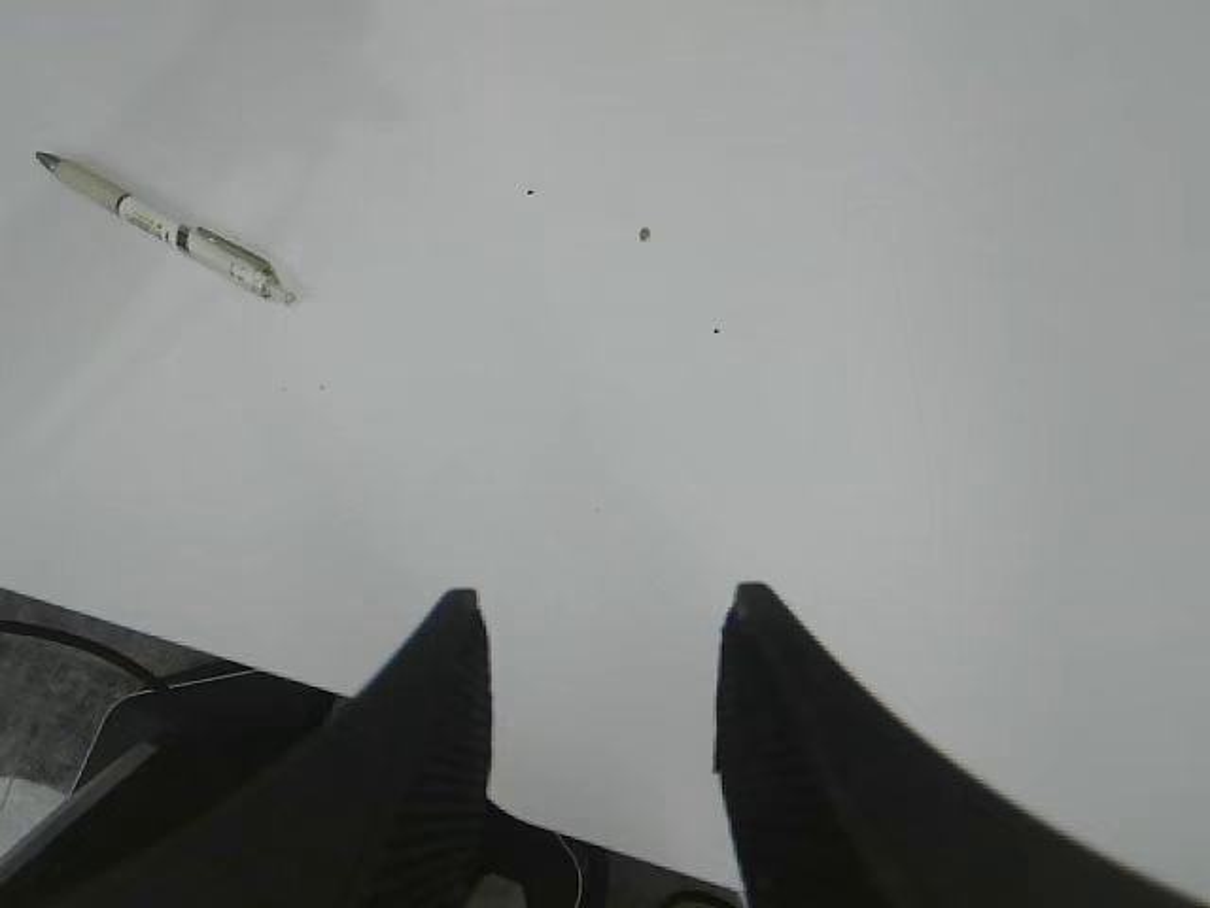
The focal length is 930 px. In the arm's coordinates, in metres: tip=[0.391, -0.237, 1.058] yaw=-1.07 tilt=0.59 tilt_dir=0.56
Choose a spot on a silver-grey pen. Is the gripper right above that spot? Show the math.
Silver-grey pen: pixel (241, 265)
Spot straight below the gripper: (614, 582)
Error right in the image ≈ -0.169 m
Error up in the image ≈ 0.145 m
Image right, in the arm's axes = (cos(yaw), sin(yaw)) = (cos(-1.07), sin(-1.07)) = (0.480, -0.877)
Image up, in the arm's axes = (-sin(yaw), cos(yaw)) = (0.877, 0.480)
Move = error right × image right + error up × image up = -0.169 × (0.480, -0.877) + 0.145 × (0.877, 0.480) = (0.046, 0.218) m
Goal = tip + move = (0.391, -0.237) + (0.046, 0.218) = (0.437, -0.019) m
Distance to move = √(0.046² + 0.218²) = 0.223 m
Lined up (within 0.02 m)? 0.223 ≥ 0.02, so no
